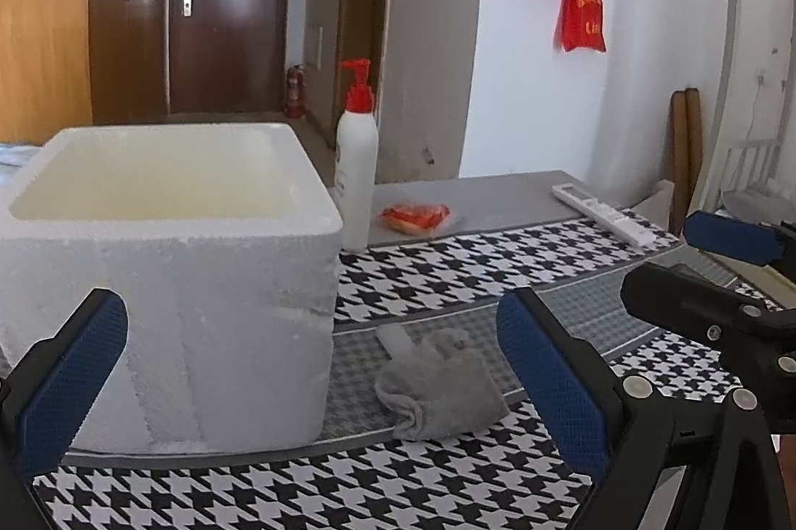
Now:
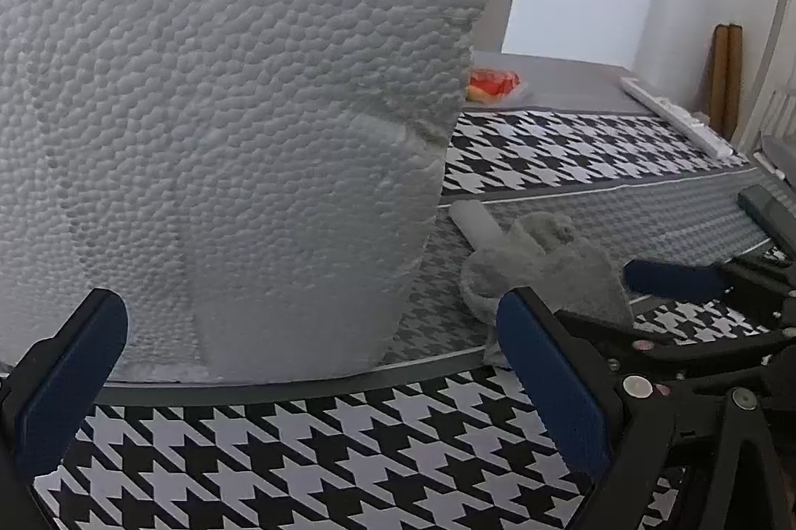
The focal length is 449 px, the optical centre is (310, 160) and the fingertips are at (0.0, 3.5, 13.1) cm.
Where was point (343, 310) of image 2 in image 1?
[283, 404]
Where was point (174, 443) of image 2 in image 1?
[184, 490]
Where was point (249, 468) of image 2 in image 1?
[233, 504]
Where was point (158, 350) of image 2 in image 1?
[172, 432]
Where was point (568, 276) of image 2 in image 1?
[455, 377]
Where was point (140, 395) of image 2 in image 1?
[160, 462]
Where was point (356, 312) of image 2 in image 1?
[291, 405]
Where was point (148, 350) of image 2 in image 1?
[166, 431]
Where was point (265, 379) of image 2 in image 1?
[242, 450]
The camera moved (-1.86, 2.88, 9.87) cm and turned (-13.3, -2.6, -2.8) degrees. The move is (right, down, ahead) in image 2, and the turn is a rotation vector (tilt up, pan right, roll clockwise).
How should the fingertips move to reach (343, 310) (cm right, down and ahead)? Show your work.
In image 1: (283, 404)
Lens distortion: too large to triangulate
Depth by eye ≈ 13.5 cm
Right of the camera ≈ 1.0 cm
Down from the camera ≈ 4.7 cm
From the fingertips = (right, down, depth) − fingertips = (1.0, 4.7, 13.5) − (0.0, 3.5, 13.1) = (1.0, 1.2, 0.4) cm
Between the fingers? maybe
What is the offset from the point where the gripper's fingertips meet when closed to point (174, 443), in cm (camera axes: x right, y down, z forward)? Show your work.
In image 1: (184, 490)
Lens distortion: too large to triangulate
Depth by eye ≈ 13.3 cm
Right of the camera ≈ -4.9 cm
Down from the camera ≈ 10.2 cm
From the fingertips = (right, down, depth) − fingertips = (-4.9, 10.2, 13.3) − (0.0, 3.5, 13.1) = (-4.9, 6.7, 0.2) cm
Between the fingers? no
